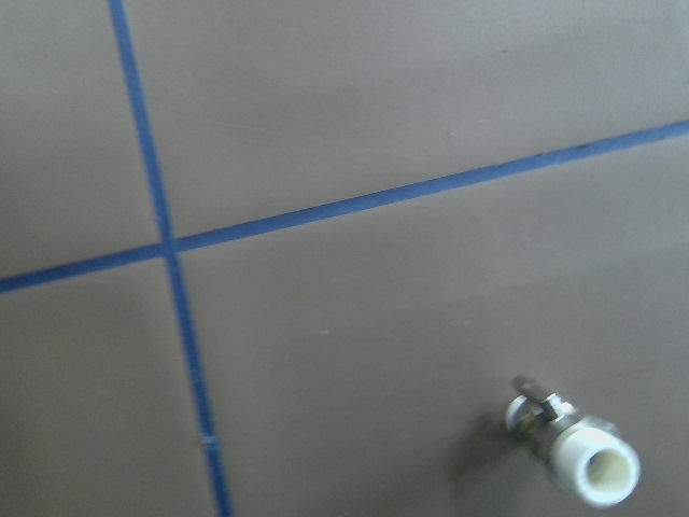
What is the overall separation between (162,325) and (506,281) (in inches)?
9.47

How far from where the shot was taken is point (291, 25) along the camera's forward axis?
0.35 meters

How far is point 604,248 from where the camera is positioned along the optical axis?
0.36 metres

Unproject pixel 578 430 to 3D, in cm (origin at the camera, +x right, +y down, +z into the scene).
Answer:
(13.5, 9.8, 28.9)

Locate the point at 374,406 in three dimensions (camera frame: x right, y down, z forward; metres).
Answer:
(0.020, 0.100, 0.346)

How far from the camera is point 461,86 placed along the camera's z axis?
14.05 inches

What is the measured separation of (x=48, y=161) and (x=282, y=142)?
159mm

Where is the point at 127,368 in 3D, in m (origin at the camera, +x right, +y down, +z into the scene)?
(-0.147, 0.073, 0.338)

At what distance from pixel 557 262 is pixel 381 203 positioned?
13.2cm

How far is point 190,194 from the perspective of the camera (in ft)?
1.13

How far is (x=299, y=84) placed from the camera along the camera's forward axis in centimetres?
35.1

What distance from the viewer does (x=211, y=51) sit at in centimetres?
34.8

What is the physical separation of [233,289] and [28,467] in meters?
0.18

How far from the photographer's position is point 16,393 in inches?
13.16

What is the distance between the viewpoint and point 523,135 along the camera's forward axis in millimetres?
358

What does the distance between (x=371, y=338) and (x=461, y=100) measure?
180 millimetres

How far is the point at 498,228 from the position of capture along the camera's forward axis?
1.163 feet

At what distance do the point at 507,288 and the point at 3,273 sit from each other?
13.59 inches
